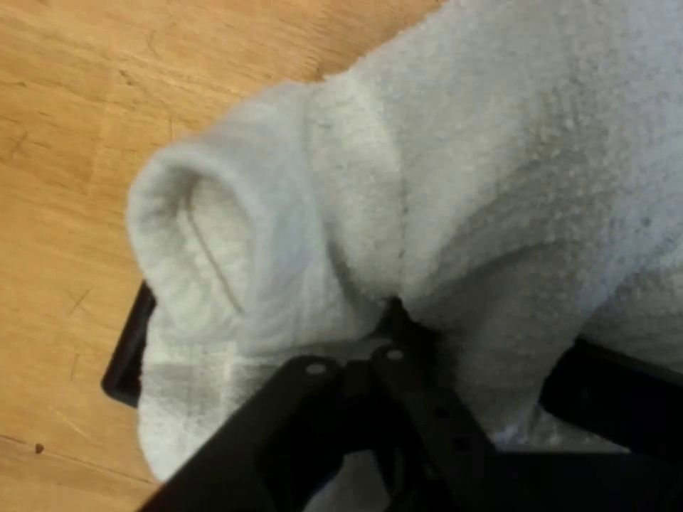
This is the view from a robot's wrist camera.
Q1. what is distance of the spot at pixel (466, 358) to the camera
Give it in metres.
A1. Approx. 0.132 metres

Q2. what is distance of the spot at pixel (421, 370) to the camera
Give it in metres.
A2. Approx. 0.118 metres

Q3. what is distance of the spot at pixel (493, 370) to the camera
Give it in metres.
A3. Approx. 0.128 metres

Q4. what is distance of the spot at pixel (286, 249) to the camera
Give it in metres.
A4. Approx. 0.127 metres

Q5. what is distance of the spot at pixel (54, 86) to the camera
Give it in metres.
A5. Approx. 0.275 metres

